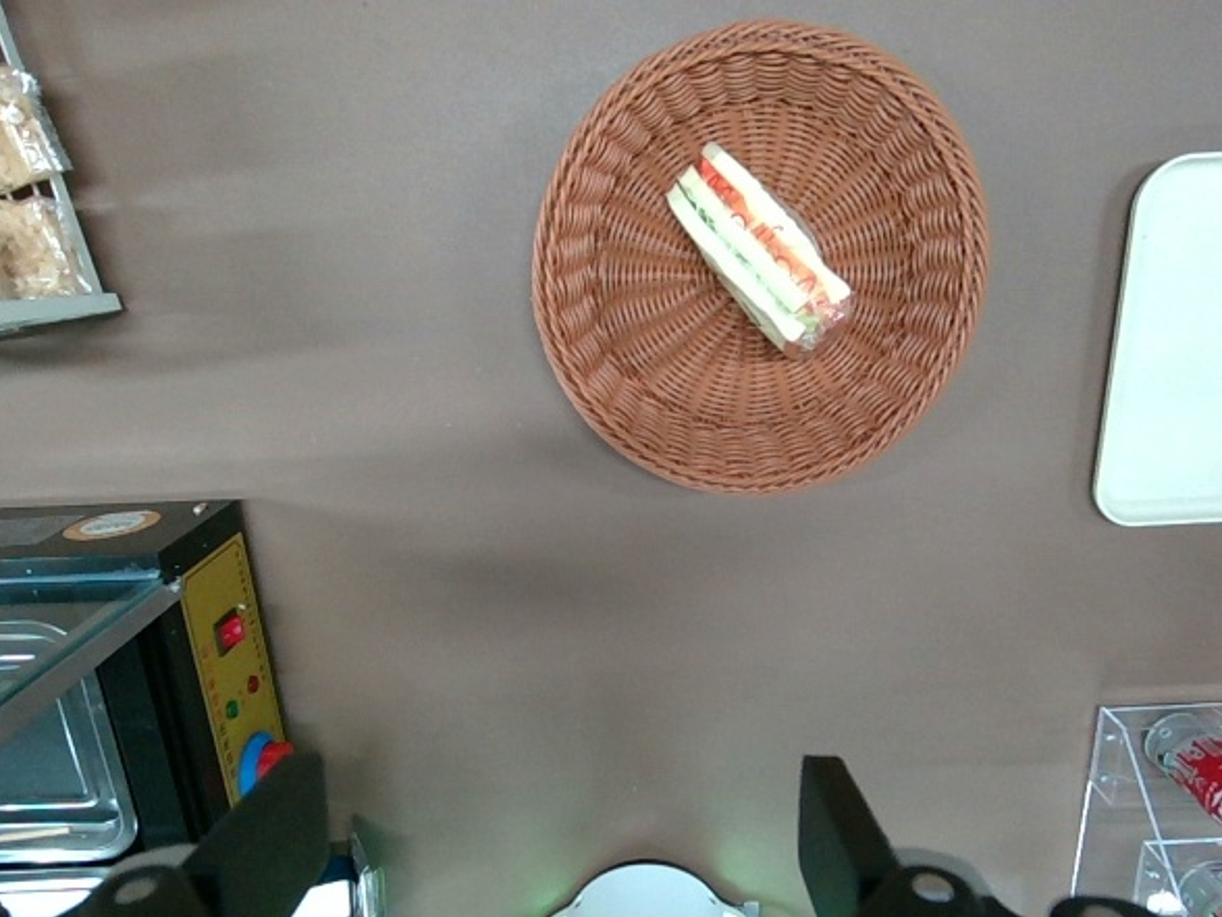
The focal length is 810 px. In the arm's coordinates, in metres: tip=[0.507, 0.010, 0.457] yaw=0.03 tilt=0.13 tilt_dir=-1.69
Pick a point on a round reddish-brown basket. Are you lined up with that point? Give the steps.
Round reddish-brown basket: pixel (624, 352)
Where the gripper would land: (619, 410)
Error right in the picture ≈ 0.003 m
Error up in the picture ≈ 0.038 m
Picture right, in the arm's axes = (cos(yaw), sin(yaw)) = (cos(0.03), sin(0.03)) = (1.000, 0.030)
Picture up, in the arm's axes = (-sin(yaw), cos(yaw)) = (-0.030, 1.000)
Move = error right · picture right + error up · picture up = 0.003 · (1.000, 0.030) + 0.038 · (-0.030, 1.000) = (0.002, 0.038) m
New position = tip + move = (0.507, 0.010) + (0.002, 0.038) = (0.509, 0.048) m
Length of the move = √(0.002² + 0.038²) = 0.038 m
Lined up (within 0.02 m)? 0.038 ≥ 0.02, so no
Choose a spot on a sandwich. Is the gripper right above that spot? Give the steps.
Sandwich: pixel (759, 246)
Where the gripper would land: (619, 410)
Error right in the picture ≈ 0.084 m
Error up in the picture ≈ 0.108 m
Picture right, in the arm's axes = (cos(yaw), sin(yaw)) = (cos(0.03), sin(0.03)) = (1.000, 0.030)
Picture up, in the arm's axes = (-sin(yaw), cos(yaw)) = (-0.030, 1.000)
Move = error right · picture right + error up · picture up = 0.084 · (1.000, 0.030) + 0.108 · (-0.030, 1.000) = (0.081, 0.111) m
New position = tip + move = (0.507, 0.010) + (0.081, 0.111) = (0.588, 0.121) m
Length of the move = √(0.081² + 0.111²) = 0.137 m
Lined up (within 0.02 m)? 0.137 ≥ 0.02, so no
